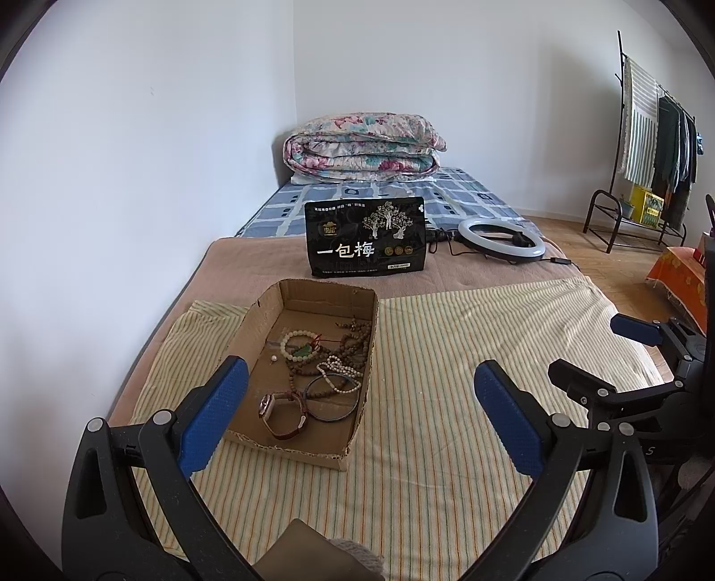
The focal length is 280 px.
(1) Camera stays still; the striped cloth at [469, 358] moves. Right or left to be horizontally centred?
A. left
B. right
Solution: A
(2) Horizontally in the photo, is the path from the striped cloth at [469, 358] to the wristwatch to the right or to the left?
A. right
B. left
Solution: B
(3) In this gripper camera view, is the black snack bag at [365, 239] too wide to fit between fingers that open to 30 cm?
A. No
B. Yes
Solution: A
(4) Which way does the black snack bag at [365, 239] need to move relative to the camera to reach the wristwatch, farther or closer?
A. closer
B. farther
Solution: A
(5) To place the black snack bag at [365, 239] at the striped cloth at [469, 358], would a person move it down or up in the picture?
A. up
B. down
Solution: B
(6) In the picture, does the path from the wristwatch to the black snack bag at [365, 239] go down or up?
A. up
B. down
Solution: A
